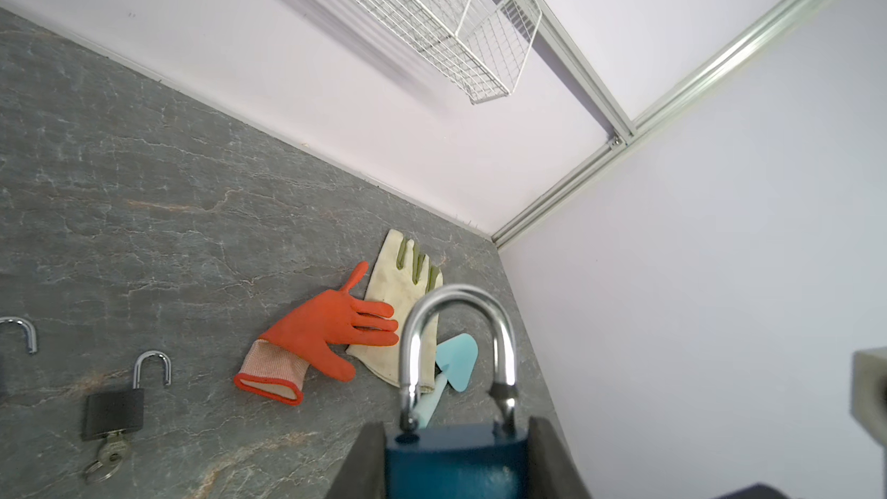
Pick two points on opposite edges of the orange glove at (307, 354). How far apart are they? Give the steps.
Real span ≈ 17.3 cm
Edges: (255, 392), (382, 302)
Span in pixels = √((382 - 255)² + (392 - 302)²) = 156 px
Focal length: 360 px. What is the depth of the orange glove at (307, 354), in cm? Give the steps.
Depth = focal length · real span / span in pixels = 360 · 17.3 / 156 = 39.9 cm
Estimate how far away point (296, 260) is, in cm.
46.4
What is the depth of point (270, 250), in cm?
44.4
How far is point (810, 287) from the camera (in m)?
0.55
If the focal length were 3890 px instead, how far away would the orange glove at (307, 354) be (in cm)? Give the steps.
Depth = focal length · real span / span in pixels = 3890 · 17.3 / 156 = 431.4 cm
